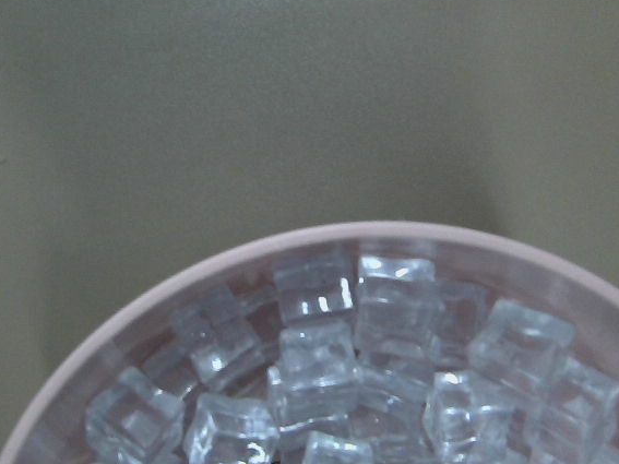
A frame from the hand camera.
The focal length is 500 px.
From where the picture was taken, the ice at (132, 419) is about 6.1in away.
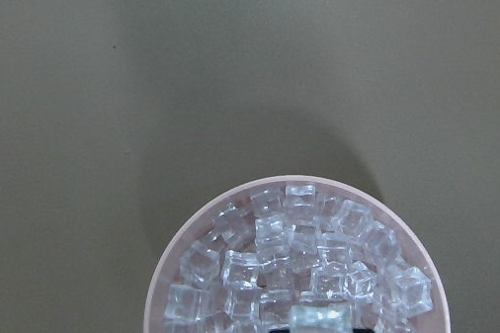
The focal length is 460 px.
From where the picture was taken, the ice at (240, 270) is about 13.5in away.
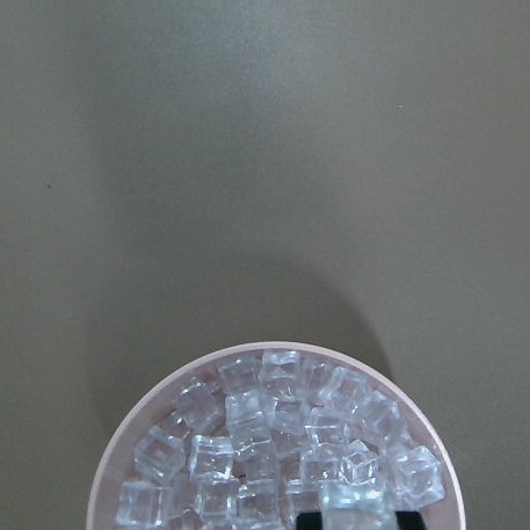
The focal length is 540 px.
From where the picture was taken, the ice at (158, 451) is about 12.6in away.
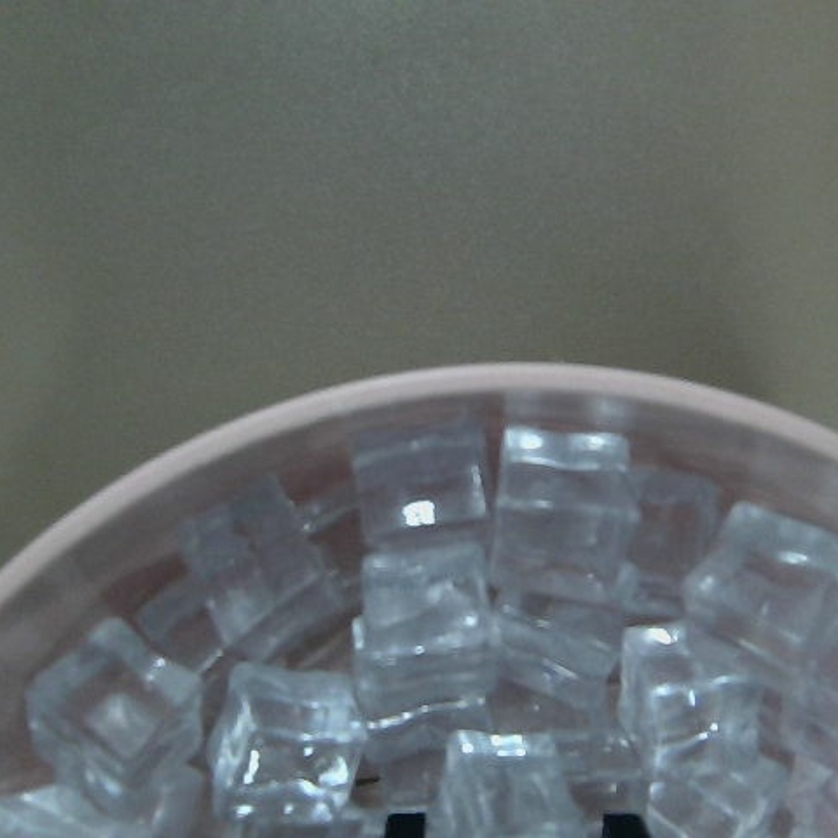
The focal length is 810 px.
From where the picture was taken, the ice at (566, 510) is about 5.3in away.
